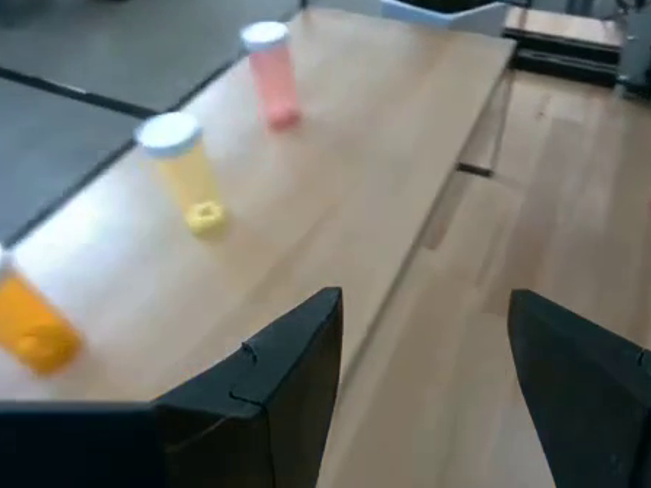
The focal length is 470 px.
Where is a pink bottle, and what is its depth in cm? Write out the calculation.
Position in the image: (264, 35)
Opposite edges: (261, 22), (291, 124)
Span in the image = √((291 − 261)² + (124 − 22)²) = 106 px
Actual span ≈ 6.4 cm
Depth = focal length × actual span / span in the image = 470 × 6.4 / 106 = 28.4 cm
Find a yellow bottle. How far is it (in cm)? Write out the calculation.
Position in the image: (171, 133)
Opposite edges: (157, 115), (223, 222)
Span in the image = √((223 − 157)² + (222 − 115)²) = 126 px
Actual span ≈ 6.2 cm
Depth = focal length × actual span / span in the image = 470 × 6.2 / 126 = 23.1 cm
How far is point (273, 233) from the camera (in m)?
0.24
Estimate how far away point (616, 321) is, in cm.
37.3
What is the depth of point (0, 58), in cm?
239.2
